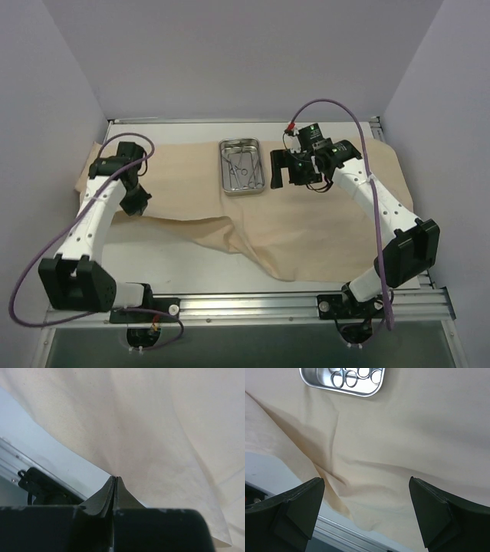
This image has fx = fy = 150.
far object the spot at pixel (298, 488) vs the large beige cloth wrap at pixel (409, 430): The large beige cloth wrap at pixel (409, 430)
more distant: the spot at pixel (449, 488) or the spot at pixel (374, 506): The spot at pixel (374, 506)
distance to the spot at pixel (291, 386) minus distance to the spot at pixel (378, 380): 2.0 in
range the large beige cloth wrap at pixel (409, 430) to the spot at pixel (449, 488): 5.7 in
the spot at pixel (363, 531) vs the spot at pixel (368, 416) depth delta: 3.8 in
true distance the spot at pixel (374, 506) to the spot at pixel (368, 416): 8.3 in
point-to-point distance the spot at pixel (291, 386)–the spot at pixel (363, 531): 15.7 in
